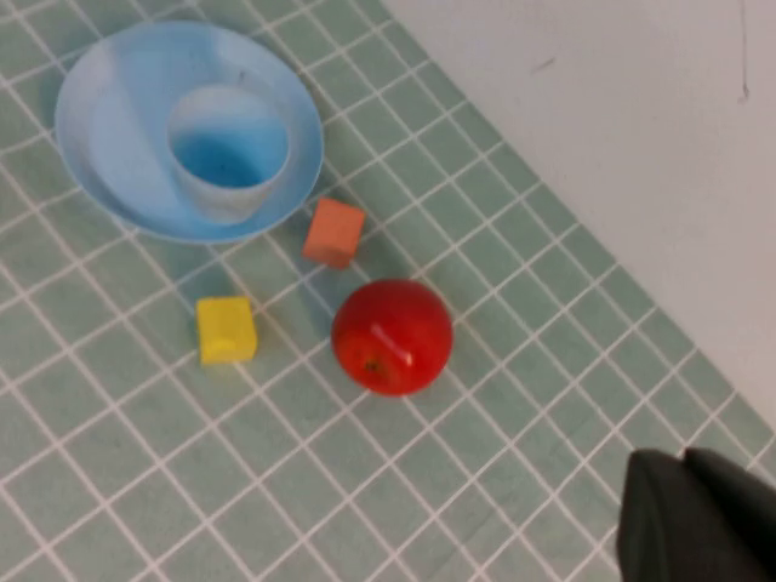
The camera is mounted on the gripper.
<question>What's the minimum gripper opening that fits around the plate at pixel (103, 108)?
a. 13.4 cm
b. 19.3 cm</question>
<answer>b</answer>
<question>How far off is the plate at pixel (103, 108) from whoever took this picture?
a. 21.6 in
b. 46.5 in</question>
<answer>a</answer>
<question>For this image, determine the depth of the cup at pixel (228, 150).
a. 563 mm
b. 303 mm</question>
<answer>a</answer>
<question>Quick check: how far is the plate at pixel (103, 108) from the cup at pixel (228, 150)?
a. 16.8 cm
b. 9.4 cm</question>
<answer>b</answer>
